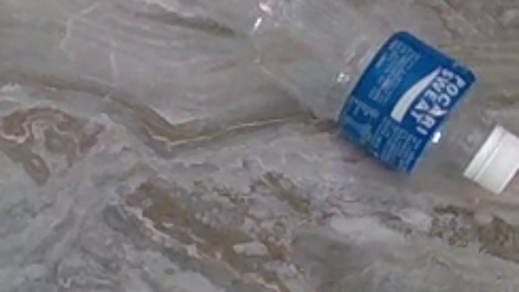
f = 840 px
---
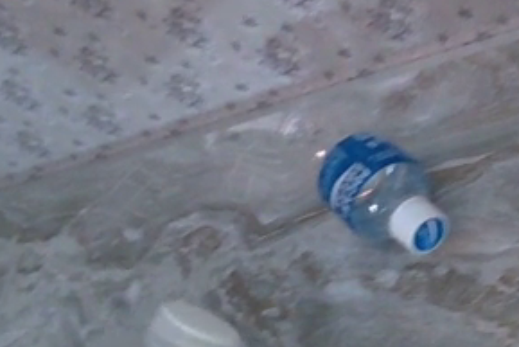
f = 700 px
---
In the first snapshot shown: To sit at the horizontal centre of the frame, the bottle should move left.
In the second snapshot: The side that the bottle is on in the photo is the right.
